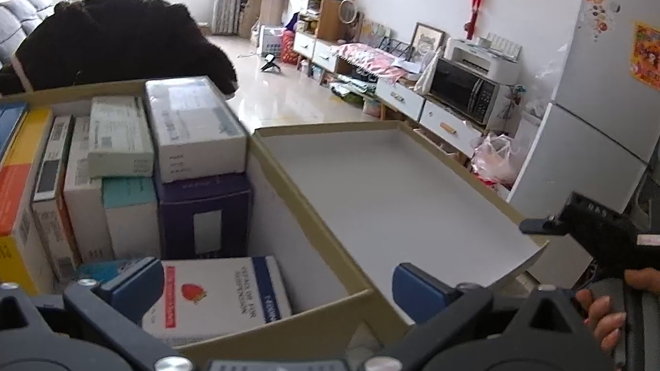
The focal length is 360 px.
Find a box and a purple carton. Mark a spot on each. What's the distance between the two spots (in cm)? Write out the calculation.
Box: at (199, 138), depth: about 24.3 cm
Purple carton: at (205, 214), depth: about 24.5 cm
Difference across the image: about 5.3 cm
Depth difference = 24.5 - 24.3 = 0.2 cm
Straight-line distance = sqrt(difference across the image^2 + depth difference^2) = sqrt(5.3^2 + 0.2^2) = 5.3 cm
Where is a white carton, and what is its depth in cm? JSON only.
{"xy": [82, 193], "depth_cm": 22.7}
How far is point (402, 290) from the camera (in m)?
0.126
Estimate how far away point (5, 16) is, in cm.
141.1
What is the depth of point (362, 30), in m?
2.871
